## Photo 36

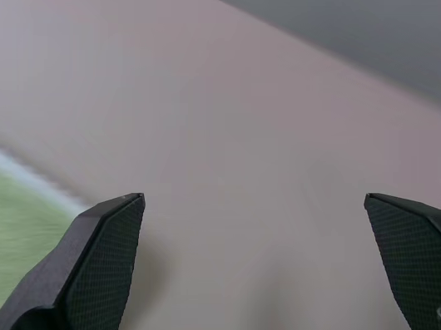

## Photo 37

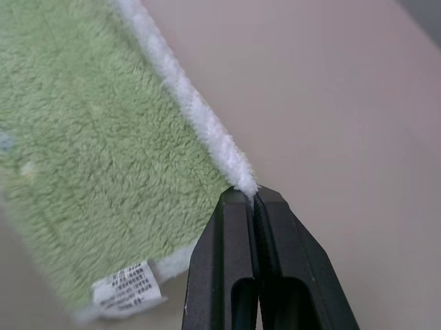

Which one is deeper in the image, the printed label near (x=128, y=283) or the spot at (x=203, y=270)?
the printed label near (x=128, y=283)
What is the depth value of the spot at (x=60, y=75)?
114 millimetres
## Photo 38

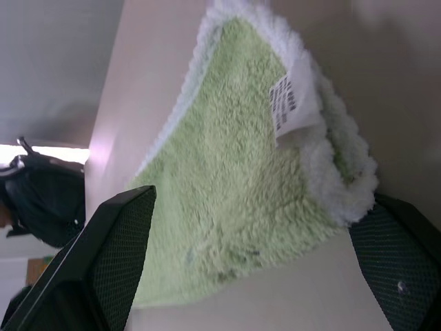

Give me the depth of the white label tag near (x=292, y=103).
83 millimetres
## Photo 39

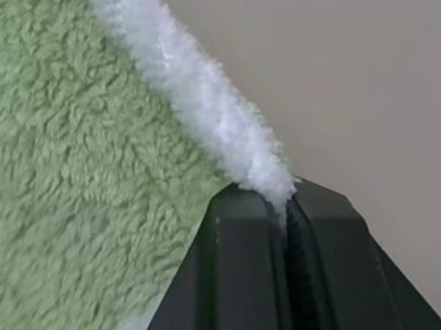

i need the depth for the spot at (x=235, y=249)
73 millimetres
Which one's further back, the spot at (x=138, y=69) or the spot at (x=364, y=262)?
the spot at (x=138, y=69)
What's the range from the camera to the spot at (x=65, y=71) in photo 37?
115 millimetres
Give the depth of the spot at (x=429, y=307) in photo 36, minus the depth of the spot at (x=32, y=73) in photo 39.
-37 millimetres
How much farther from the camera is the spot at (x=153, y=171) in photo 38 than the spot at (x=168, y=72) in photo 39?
112 millimetres
